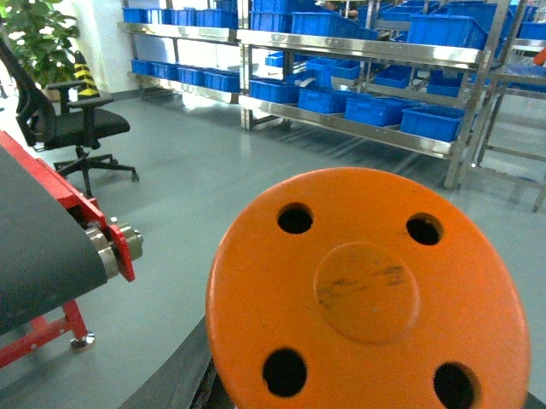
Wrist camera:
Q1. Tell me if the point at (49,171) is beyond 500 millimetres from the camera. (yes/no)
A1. yes

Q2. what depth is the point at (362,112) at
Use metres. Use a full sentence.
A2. The point at (362,112) has a depth from the camera of 2.541 metres.

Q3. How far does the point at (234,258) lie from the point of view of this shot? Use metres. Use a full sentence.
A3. The camera sees the point at (234,258) at a depth of 0.078 metres.

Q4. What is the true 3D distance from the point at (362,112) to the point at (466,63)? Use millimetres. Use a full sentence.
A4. Going straight from the point at (362,112) to the point at (466,63) covers 749 millimetres.

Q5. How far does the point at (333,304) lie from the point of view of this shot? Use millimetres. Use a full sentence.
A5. Looking through the camera, the point at (333,304) is about 73 millimetres away.

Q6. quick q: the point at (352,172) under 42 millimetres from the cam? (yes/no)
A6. no

